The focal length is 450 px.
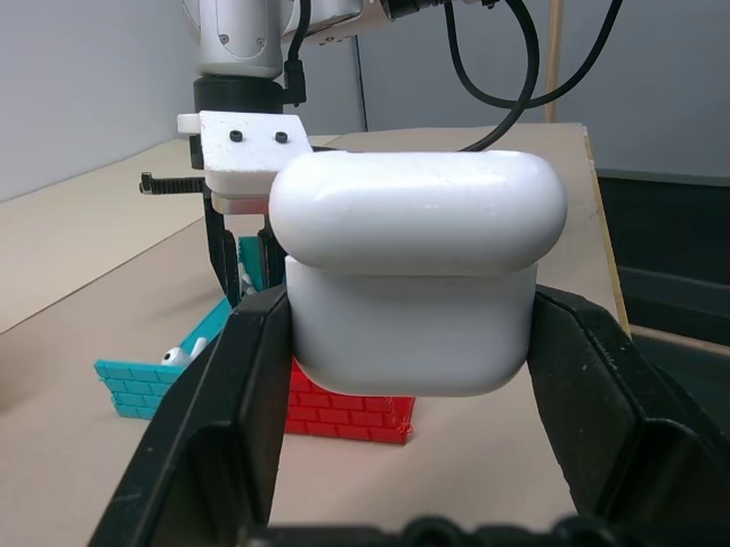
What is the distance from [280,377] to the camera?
3.22 inches

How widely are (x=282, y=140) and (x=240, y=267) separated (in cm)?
12.1

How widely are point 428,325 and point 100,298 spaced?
13.01 inches

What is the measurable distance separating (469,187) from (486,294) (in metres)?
0.022

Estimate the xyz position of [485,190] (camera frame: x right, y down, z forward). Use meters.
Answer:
(0.019, -0.013, 0.071)

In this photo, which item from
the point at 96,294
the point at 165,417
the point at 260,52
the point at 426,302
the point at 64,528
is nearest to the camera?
the point at 165,417

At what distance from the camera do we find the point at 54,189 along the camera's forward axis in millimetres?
682

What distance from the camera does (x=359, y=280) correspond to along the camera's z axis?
8.4 centimetres

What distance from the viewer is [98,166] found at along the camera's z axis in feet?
2.524

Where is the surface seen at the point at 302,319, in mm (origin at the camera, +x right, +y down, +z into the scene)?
(-12, 9, 88)

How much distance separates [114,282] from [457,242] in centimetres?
36.2

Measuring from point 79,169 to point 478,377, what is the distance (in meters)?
0.840

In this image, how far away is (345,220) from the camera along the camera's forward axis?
0.233 ft

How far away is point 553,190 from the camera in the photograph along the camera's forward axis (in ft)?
0.236

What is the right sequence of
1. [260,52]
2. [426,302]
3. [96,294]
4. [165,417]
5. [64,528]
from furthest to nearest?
1. [96,294]
2. [260,52]
3. [64,528]
4. [426,302]
5. [165,417]

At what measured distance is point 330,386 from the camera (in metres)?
0.091

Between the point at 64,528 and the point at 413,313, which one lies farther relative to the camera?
the point at 64,528

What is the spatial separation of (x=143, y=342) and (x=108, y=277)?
13.2cm

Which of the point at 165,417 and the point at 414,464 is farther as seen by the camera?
the point at 414,464

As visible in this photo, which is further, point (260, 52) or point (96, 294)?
point (96, 294)

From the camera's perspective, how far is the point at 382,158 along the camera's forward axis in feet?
0.246

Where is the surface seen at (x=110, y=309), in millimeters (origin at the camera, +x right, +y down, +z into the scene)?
(-181, 26, 320)

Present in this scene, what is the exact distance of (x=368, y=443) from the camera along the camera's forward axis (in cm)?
18.2
